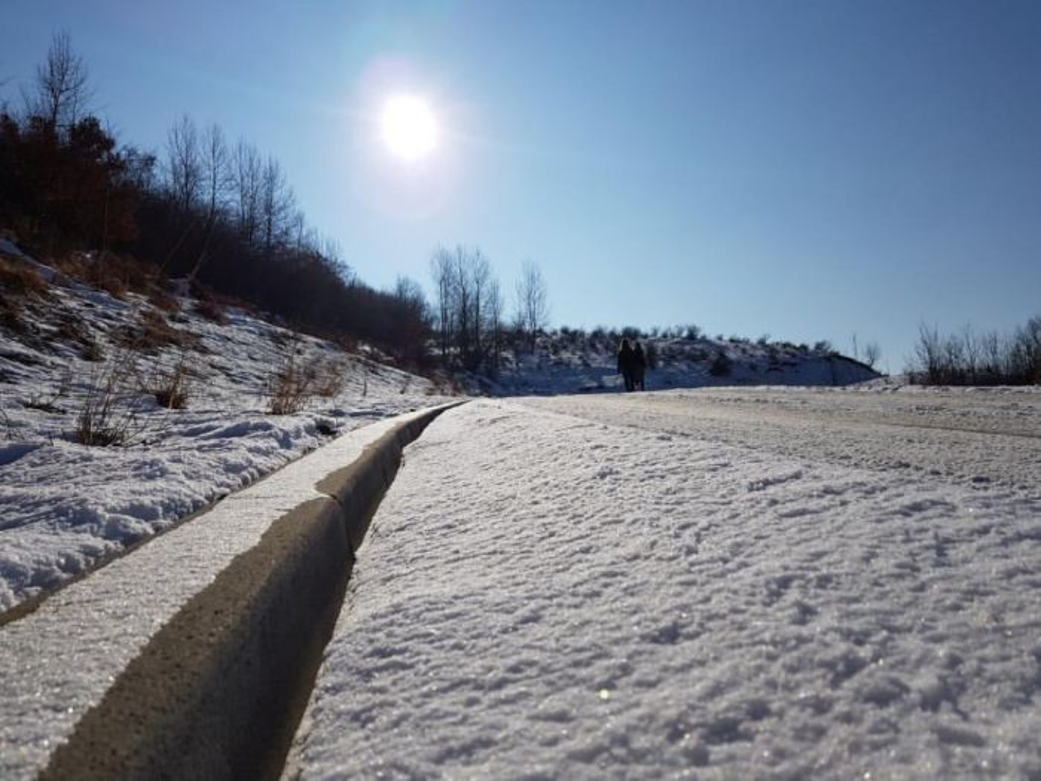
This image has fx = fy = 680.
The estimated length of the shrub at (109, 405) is 0.45 metres.
